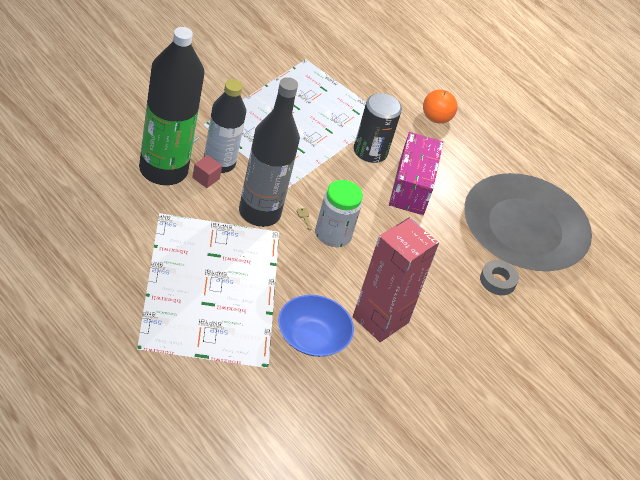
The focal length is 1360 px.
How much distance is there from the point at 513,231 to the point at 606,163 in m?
0.30

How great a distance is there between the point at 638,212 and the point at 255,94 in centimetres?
76.1

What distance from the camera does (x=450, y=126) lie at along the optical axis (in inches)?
103.64

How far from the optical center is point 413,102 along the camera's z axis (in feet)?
8.72

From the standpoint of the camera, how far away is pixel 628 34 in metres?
2.94

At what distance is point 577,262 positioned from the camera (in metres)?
2.42

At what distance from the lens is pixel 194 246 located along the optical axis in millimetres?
2304

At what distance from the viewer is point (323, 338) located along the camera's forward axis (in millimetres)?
2219

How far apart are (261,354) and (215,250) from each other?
0.23 m

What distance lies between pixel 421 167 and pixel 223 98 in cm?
38.1

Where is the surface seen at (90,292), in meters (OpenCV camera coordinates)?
(-0.372, 0.085, 2.197)

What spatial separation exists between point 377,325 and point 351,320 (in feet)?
0.14

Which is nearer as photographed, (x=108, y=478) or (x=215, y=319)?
(x=108, y=478)

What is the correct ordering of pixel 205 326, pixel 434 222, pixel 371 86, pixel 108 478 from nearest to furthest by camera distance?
pixel 108 478 < pixel 205 326 < pixel 434 222 < pixel 371 86

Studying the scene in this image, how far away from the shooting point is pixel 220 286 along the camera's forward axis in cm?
225.6

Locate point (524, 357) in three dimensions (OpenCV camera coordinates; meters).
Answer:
(0.343, 0.197, 2.278)

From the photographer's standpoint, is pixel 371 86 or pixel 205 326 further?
pixel 371 86

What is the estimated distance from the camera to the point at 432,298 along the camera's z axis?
232.7 cm

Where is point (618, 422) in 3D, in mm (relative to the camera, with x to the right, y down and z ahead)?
(489, 299, 2223)

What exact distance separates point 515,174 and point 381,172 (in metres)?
0.26

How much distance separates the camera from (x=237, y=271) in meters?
2.29

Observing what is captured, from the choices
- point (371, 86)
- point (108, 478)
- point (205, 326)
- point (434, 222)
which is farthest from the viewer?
point (371, 86)
